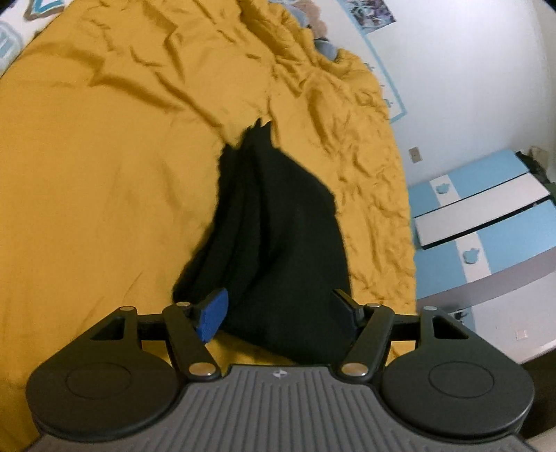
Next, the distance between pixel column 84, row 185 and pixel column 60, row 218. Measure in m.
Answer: I'd say 0.031 m.
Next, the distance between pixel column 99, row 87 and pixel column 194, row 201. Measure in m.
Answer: I'd say 0.152 m.
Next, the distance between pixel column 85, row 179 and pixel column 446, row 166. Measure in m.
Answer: I'd say 2.881 m.
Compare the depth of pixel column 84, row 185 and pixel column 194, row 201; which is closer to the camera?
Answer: Pixel column 84, row 185 is nearer the lens.
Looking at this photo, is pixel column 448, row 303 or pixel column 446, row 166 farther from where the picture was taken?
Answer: That's pixel column 446, row 166.
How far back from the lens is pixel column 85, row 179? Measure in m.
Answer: That's 0.142 m.
